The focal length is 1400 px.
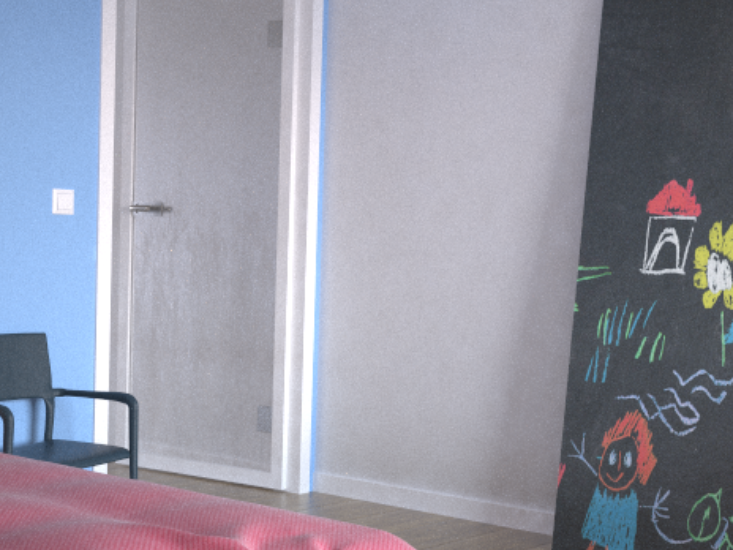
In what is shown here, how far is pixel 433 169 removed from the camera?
5156 millimetres

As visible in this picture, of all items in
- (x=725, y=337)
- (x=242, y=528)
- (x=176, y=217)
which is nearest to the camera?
(x=242, y=528)

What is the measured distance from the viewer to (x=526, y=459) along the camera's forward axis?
487 cm

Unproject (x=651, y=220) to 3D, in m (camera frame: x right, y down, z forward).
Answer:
(0.91, -0.17, 4.41)

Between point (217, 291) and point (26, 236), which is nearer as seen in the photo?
point (26, 236)

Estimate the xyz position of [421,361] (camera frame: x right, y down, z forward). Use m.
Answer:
(0.20, 0.32, 5.19)

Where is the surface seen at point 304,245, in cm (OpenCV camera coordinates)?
(-24, -11, 546)

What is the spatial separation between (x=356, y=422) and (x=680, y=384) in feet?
5.03

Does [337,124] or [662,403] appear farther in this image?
[337,124]

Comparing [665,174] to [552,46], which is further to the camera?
[552,46]

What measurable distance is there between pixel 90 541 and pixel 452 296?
9.11 ft

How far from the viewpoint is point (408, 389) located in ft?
17.2

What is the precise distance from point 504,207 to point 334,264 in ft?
2.76

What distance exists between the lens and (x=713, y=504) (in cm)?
416

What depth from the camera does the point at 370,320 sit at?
536cm

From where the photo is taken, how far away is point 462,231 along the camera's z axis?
16.6 ft

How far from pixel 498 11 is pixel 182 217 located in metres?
1.65

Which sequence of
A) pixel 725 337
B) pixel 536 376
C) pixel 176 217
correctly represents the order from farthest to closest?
pixel 176 217 → pixel 536 376 → pixel 725 337

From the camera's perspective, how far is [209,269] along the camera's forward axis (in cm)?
575

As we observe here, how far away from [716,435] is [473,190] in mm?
1352

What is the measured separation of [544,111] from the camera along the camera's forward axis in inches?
190

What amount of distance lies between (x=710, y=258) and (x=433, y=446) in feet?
4.57

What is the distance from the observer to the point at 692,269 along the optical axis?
4291 millimetres
